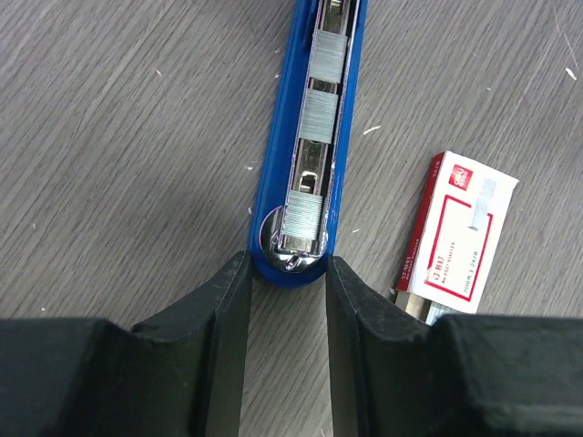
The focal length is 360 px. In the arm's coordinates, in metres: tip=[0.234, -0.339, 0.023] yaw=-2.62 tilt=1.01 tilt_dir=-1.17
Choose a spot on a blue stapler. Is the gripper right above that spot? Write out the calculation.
Blue stapler: pixel (292, 237)
Spot straight below the gripper: (286, 260)
Offset right in the picture ≈ 0.002 m
Offset up in the picture ≈ 0.009 m
Picture right, in the arm's axes = (cos(yaw), sin(yaw)) = (cos(-2.62), sin(-2.62)) = (-0.867, -0.498)
Picture up, in the arm's axes = (-sin(yaw), cos(yaw)) = (0.498, -0.867)
Move = offset right × picture right + offset up × picture up = 0.002 × (-0.867, -0.498) + 0.009 × (0.498, -0.867) = (0.003, -0.009) m
Goal = tip + move = (0.234, -0.339) + (0.003, -0.009) = (0.237, -0.348) m
Distance to move = √(0.003² + (-0.009)²) = 0.009 m
Lined up (within 0.02 m)? 0.009 < 0.02, so yes
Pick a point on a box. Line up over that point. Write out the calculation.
Box: pixel (466, 196)
Spot straight below the gripper: (286, 260)
Offset right in the picture ≈ 0.084 m
Offset up in the picture ≈ 0.030 m
Picture right, in the arm's axes = (cos(yaw), sin(yaw)) = (cos(-2.62), sin(-2.62)) = (-0.867, -0.498)
Picture up, in the arm's axes = (-sin(yaw), cos(yaw)) = (0.498, -0.867)
Move = offset right × picture right + offset up × picture up = 0.084 × (-0.867, -0.498) + 0.030 × (0.498, -0.867) = (-0.058, -0.068) m
Goal = tip + move = (0.234, -0.339) + (-0.058, -0.068) = (0.176, -0.407) m
Distance to move = √((-0.058)² + (-0.068)²) = 0.089 m
Already lined up (within 0.02 m)? 0.089 ≥ 0.02, so no
